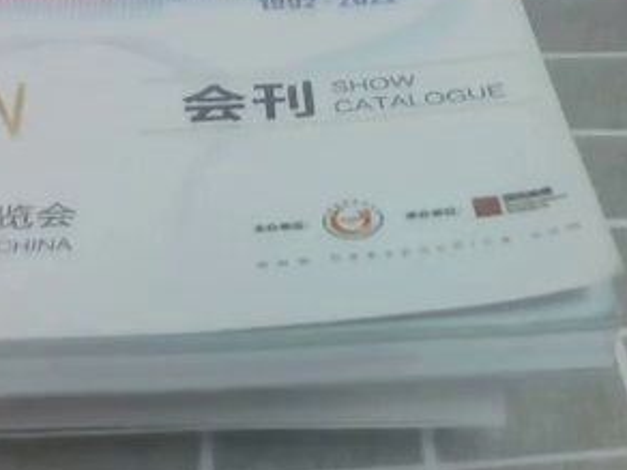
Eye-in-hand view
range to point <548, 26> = 36.8 centimetres
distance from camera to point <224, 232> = 22.6 centimetres
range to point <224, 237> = 22.5 centimetres
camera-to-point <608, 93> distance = 34.2 centimetres
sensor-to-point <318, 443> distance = 25.1 centimetres
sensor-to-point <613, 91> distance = 34.2 centimetres
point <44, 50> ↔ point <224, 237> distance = 7.3 centimetres
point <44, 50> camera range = 27.2 centimetres
